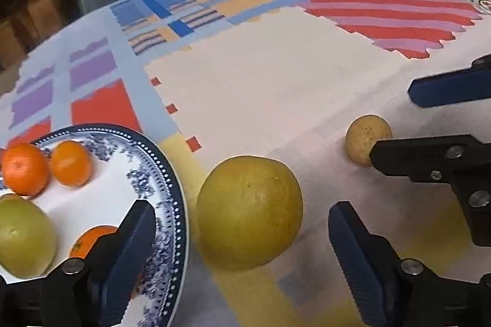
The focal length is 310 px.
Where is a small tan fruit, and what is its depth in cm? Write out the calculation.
Pixel: (366, 136)
Edge pixels: (349, 160), (381, 117)
Span in pixels = sqrt((381 - 349)**2 + (160 - 117)**2) = 54 px
Physical span ~ 3.0 cm
Distance from the camera = focal length * physical span / span in pixels = 310 * 3.0 / 54 = 17.2 cm
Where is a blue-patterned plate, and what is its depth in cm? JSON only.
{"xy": [165, 197], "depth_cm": 16.6}
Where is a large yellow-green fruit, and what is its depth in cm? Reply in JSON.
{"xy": [249, 212], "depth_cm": 11.9}
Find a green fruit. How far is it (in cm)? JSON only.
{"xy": [18, 237], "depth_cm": 12.8}
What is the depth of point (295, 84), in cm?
23.8
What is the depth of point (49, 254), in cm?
14.3
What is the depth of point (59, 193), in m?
0.194
